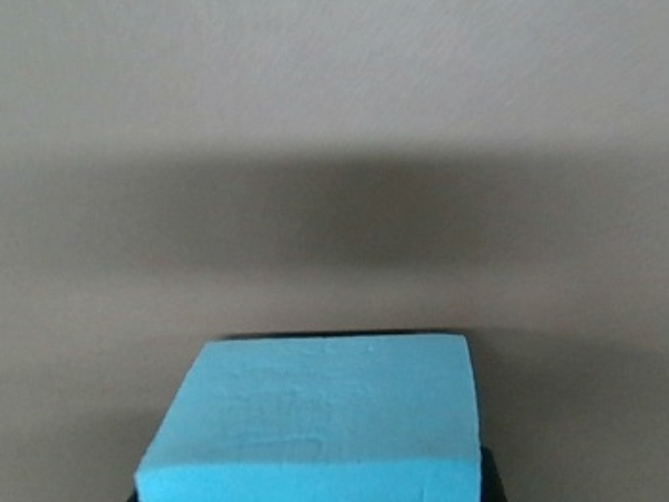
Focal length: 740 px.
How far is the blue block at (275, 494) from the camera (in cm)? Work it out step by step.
Physical span ≈ 5.8 cm
Endpoints: (139, 494), (479, 494)
Span in the image = 479 - 139 = 340 px
Distance from the camera = focal length × physical span / span in the image = 740 × 5.8 / 340 = 12.6 cm
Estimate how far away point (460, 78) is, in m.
0.17
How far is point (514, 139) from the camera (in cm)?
17.5
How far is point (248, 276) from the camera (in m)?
0.18
